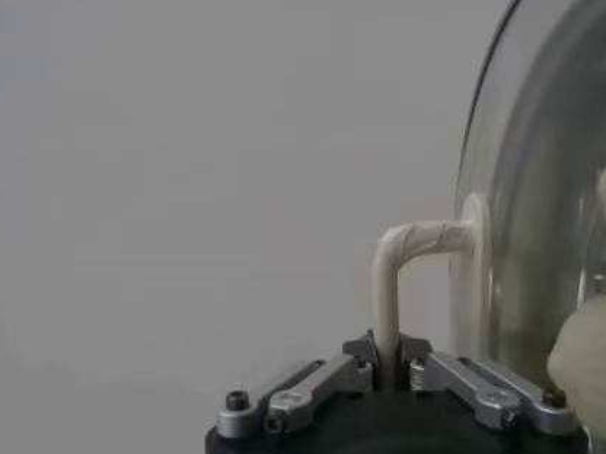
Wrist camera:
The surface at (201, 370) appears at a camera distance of 50.5 centimeters.
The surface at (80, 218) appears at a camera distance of 52.6 centimeters.
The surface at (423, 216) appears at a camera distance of 54.9 centimeters.
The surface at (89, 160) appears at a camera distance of 53.9 centimeters.
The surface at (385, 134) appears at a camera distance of 57.2 centimeters.
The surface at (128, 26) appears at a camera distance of 57.9 centimeters.
